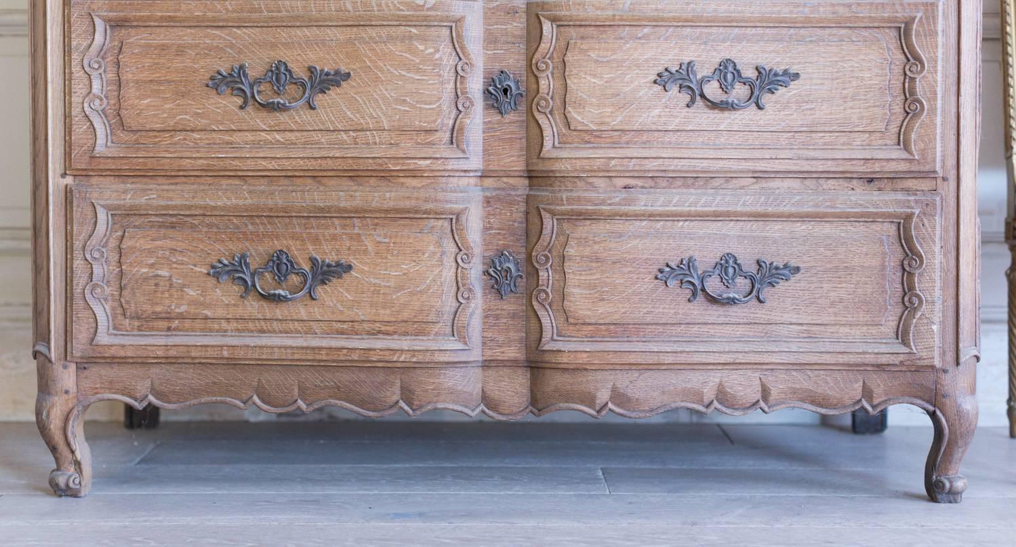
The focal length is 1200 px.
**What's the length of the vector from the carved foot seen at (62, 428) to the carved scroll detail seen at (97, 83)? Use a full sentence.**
The carved scroll detail seen at (97, 83) lies at a distance from the carved foot seen at (62, 428) of about 0.45 metres.

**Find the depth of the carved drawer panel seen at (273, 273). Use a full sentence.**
In this image, the depth of the carved drawer panel seen at (273, 273) is roughly 1.54 metres.

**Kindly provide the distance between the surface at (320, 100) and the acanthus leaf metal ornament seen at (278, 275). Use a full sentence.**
The distance separating the surface at (320, 100) and the acanthus leaf metal ornament seen at (278, 275) is roughly 0.23 metres.

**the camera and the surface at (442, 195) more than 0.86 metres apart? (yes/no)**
Yes

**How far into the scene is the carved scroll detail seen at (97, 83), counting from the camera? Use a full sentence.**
The range from the camera to the carved scroll detail seen at (97, 83) is 1.54 metres.

